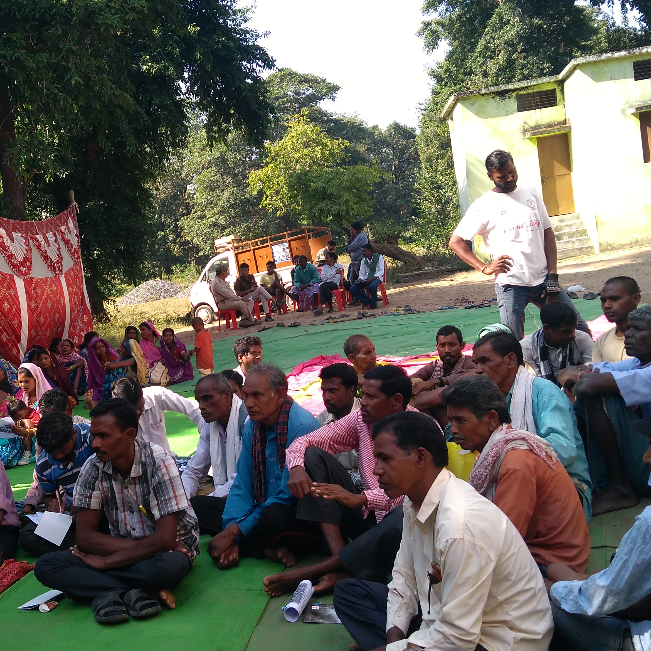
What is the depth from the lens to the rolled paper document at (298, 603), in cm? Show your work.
Edges: (310, 581), (286, 619)
Actual size parallel to the image plane ≈ 19.8 cm
Size in pixels = √((310 − 286)² + (619 − 581)²) = 45 px
Focal length ≈ 770 px
Distance from the camera = focal length × actual size / size in pixels = 770 × 19.8 / 45 = 338.8 cm
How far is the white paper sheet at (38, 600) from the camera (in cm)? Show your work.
Edges: (21, 609), (58, 590)
Actual size parallel to the image plane ≈ 20.8 cm
Size in pixels = √((58 − 21)² + (609 − 590)²) = 42 px
Distance from the camera = focal length × actual size / size in pixels = 770 × 20.8 / 42 = 381.3 cm
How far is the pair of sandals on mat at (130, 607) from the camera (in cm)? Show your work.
Edges: (93, 612), (158, 601)
Actual size parallel to the image plane ≈ 30.6 cm
Size in pixels = √((158 − 93)² + (612 − 601)²) = 66 px
Distance from the camera = focal length × actual size / size in pixels = 770 × 30.6 / 66 = 357.0 cm
